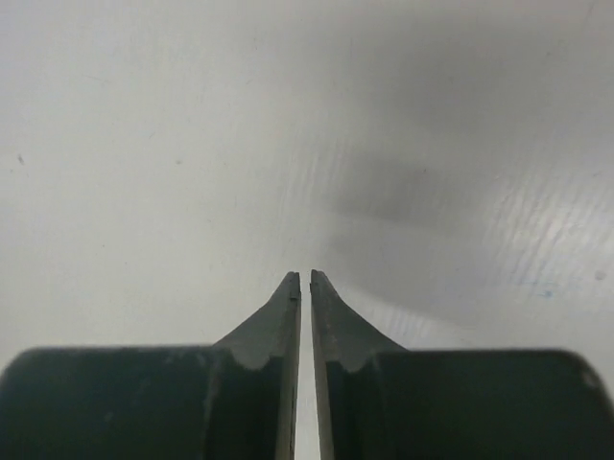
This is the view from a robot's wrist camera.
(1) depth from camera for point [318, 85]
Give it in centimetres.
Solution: approx. 16.7 cm
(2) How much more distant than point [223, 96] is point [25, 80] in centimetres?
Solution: approx. 5.1 cm
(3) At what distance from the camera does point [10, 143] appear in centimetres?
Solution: approx. 25.4 cm
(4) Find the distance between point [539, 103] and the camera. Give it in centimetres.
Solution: approx. 13.8 cm
